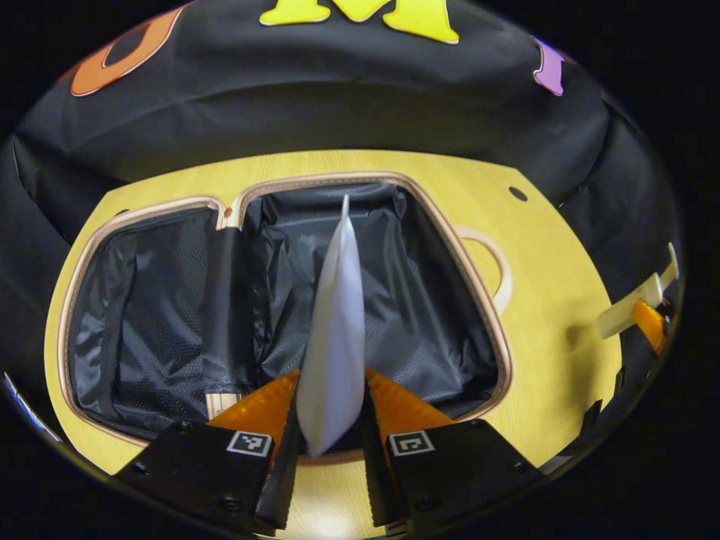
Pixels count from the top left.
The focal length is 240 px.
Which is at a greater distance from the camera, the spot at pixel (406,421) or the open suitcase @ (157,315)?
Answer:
The open suitcase @ (157,315)
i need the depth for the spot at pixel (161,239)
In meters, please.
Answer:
0.21 m
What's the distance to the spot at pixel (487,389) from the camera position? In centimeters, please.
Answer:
16 cm
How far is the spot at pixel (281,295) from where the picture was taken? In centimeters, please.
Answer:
23 cm
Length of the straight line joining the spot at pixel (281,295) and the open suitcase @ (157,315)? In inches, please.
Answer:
5 in
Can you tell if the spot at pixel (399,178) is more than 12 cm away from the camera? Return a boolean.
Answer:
True
